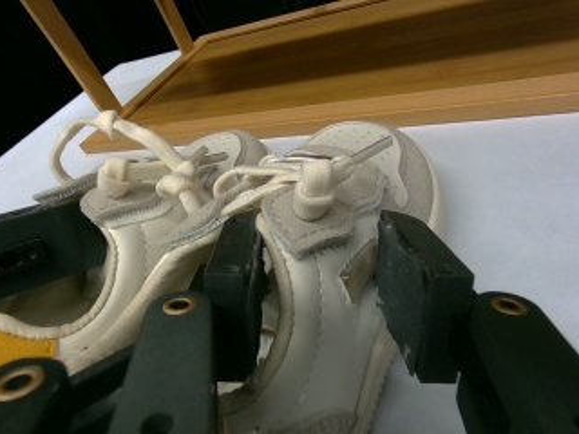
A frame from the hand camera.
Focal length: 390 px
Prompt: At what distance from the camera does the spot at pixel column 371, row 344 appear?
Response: 9.3 cm

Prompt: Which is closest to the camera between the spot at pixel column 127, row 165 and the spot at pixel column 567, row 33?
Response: the spot at pixel column 127, row 165

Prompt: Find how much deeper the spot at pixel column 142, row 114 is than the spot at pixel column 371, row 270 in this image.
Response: 26.4 cm

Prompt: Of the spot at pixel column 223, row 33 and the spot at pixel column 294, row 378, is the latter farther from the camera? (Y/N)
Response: N

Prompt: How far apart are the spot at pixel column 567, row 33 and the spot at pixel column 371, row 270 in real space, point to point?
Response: 22.3 cm

